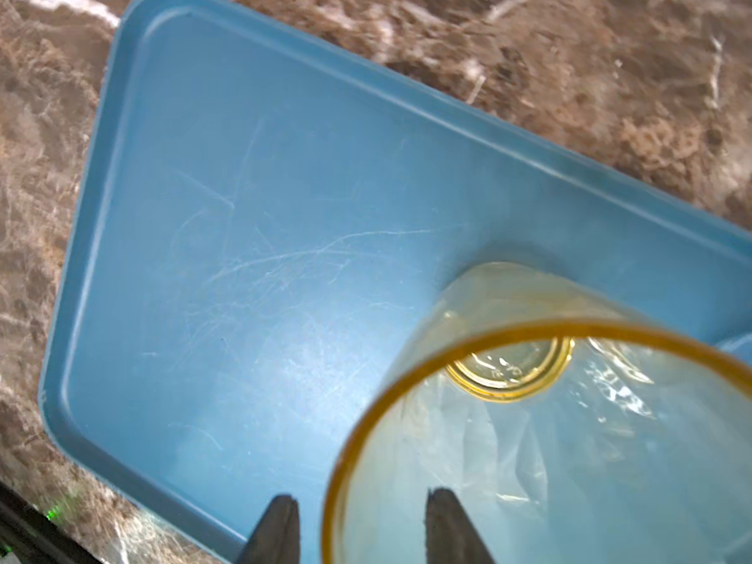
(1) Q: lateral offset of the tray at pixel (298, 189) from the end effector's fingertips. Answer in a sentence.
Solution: To line the gripper up with the tray at pixel (298, 189), it needs to move 3.0 centimeters left.
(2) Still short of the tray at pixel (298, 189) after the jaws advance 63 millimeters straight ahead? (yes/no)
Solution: Yes
